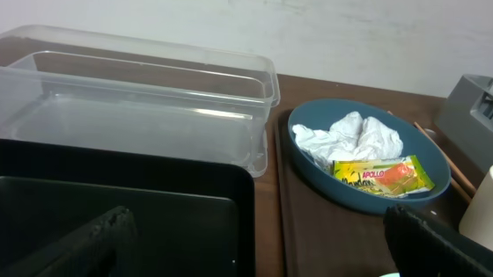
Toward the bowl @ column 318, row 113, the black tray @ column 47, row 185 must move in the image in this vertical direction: up.
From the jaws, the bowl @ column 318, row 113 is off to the right as seen in the photo.
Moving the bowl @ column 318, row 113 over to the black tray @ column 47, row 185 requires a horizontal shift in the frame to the left.
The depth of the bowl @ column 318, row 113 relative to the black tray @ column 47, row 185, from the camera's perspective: farther.
